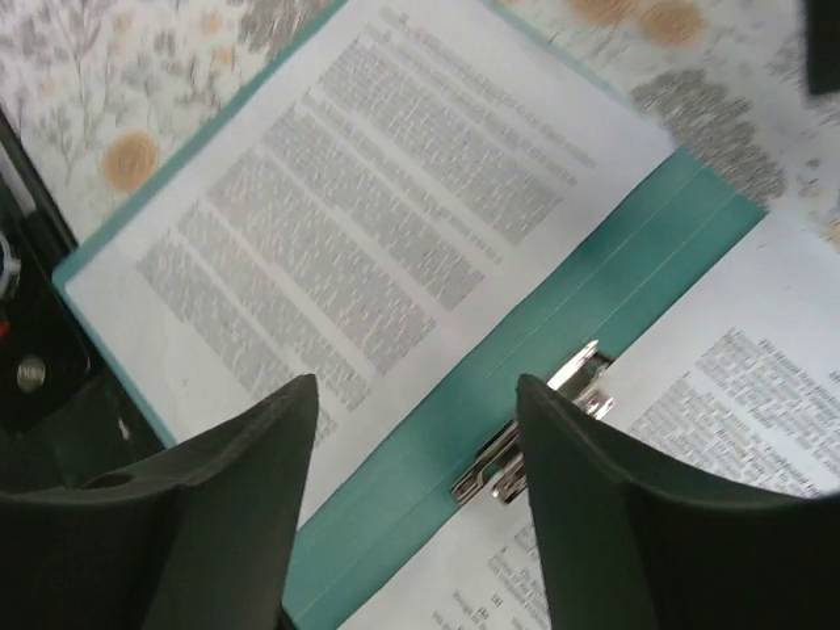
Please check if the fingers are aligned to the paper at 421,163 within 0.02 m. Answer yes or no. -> No
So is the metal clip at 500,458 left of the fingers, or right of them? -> right
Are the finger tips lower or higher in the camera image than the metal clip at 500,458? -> Higher
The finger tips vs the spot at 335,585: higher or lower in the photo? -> Higher
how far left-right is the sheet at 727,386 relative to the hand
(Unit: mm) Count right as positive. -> +144
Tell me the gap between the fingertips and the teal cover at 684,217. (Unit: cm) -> 18.5
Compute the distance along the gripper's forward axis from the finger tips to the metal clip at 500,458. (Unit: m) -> 0.028
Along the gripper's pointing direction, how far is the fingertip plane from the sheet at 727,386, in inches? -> 1.9
